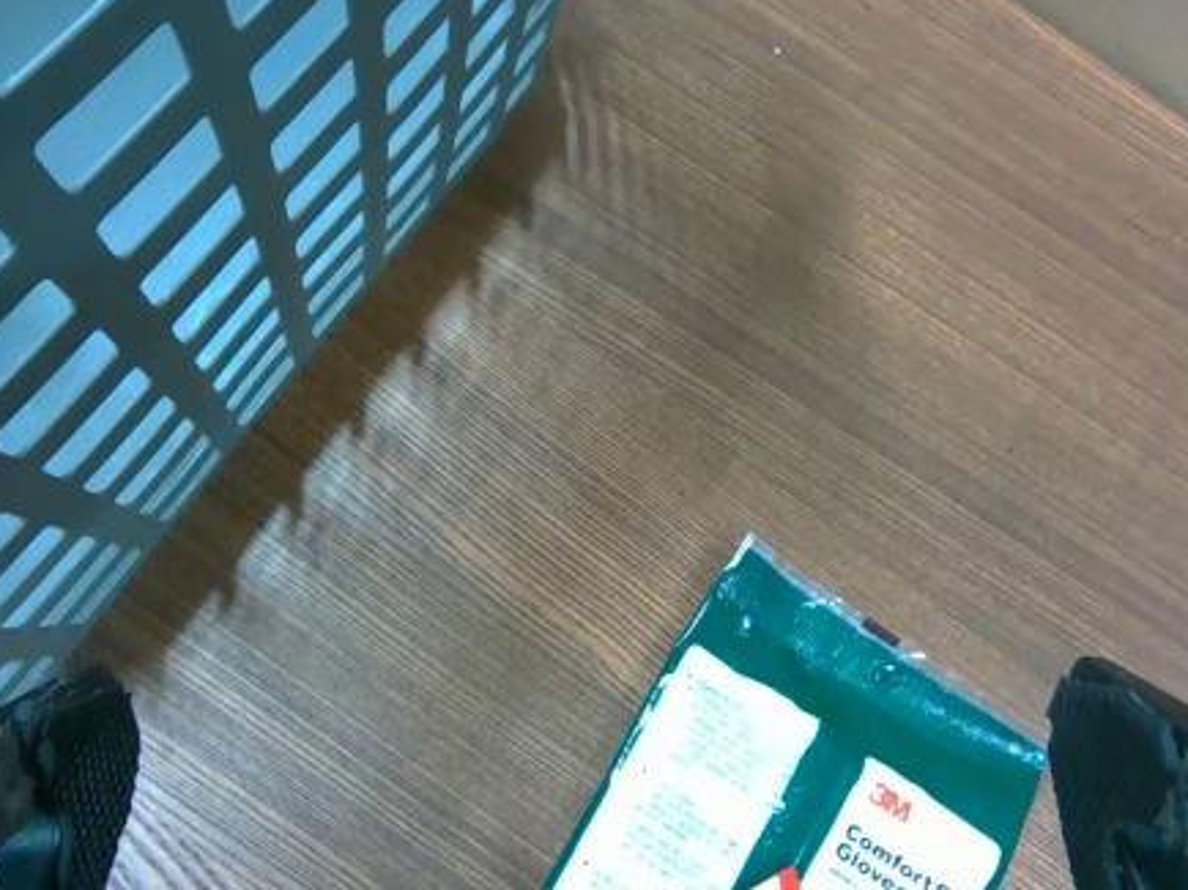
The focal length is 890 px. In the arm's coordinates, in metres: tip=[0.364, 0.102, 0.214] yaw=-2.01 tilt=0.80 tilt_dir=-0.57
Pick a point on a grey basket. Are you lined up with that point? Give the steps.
Grey basket: pixel (108, 121)
Where the gripper would land, going straight down: (511, 707)
Gap right in the image ≈ -0.069 m
Gap up in the image ≈ 0.080 m
Image right, in the arm's axes = (cos(yaw), sin(yaw)) = (cos(-2.01), sin(-2.01)) = (-0.425, -0.905)
Image up, in the arm's axes = (-sin(yaw), cos(yaw)) = (0.905, -0.425)
Move = gap right × image right + gap up × image up = -0.069 × (-0.425, -0.905) + 0.080 × (0.905, -0.425) = (0.102, 0.028) m
Target = tip + move = (0.364, 0.102) + (0.102, 0.028) = (0.466, 0.130) m
Distance to move = √(0.102² + 0.028²) = 0.106 m
Lined up (within 0.02 m)? 0.106 ≥ 0.02, so no
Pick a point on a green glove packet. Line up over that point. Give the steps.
Green glove packet: pixel (819, 776)
Where the gripper would land, going straight down: (511, 707)
Gap right in the image ≈ 0.105 m
Gap up in the image ≈ -0.021 m
Image right, in the arm's axes = (cos(yaw), sin(yaw)) = (cos(-2.01), sin(-2.01)) = (-0.425, -0.905)
Image up, in the arm's axes = (-sin(yaw), cos(yaw)) = (0.905, -0.425)
Move = gap right × image right + gap up × image up = 0.105 × (-0.425, -0.905) + (-0.021) × (0.905, -0.425) = (-0.064, -0.086) m
Target = tip + move = (0.364, 0.102) + (-0.064, -0.086) = (0.300, 0.016) m
Distance to move = √((-0.064)² + (-0.086)²) = 0.107 m
Already lined up (within 0.02 m)? 0.107 ≥ 0.02, so no
